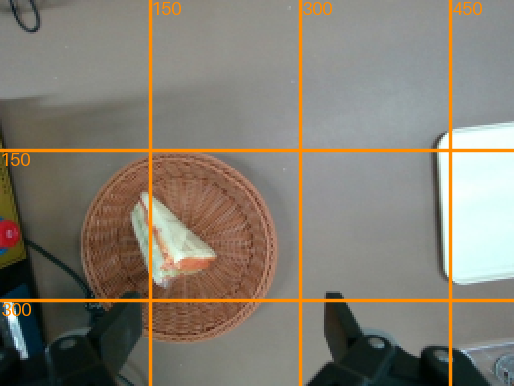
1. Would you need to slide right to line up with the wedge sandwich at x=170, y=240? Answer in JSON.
{"value": false}
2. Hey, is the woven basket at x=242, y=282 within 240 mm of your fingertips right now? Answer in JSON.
{"value": false}
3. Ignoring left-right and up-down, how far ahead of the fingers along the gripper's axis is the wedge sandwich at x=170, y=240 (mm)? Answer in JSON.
{"value_mm": 239}
